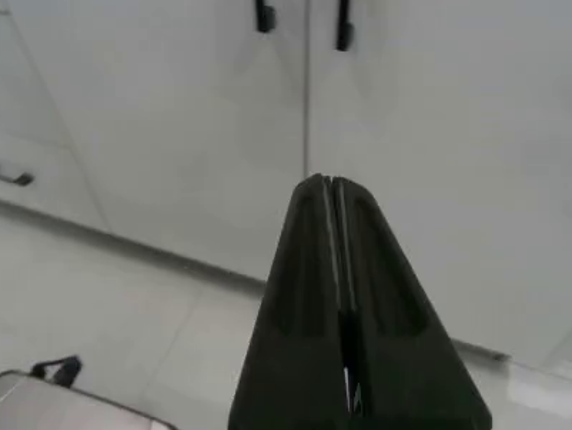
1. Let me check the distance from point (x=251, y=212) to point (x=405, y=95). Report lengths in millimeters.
Roughly 340mm in a straight line.
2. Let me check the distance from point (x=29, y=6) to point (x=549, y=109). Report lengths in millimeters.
Roughly 619mm in a straight line.
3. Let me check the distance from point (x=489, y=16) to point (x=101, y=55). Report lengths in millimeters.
Roughly 464mm in a straight line.
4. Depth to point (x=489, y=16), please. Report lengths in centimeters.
It's about 40.4cm away.
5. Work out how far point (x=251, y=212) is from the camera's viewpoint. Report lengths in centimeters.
Estimated at 75.3cm.
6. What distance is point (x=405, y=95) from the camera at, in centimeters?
Looks like 49.5cm.
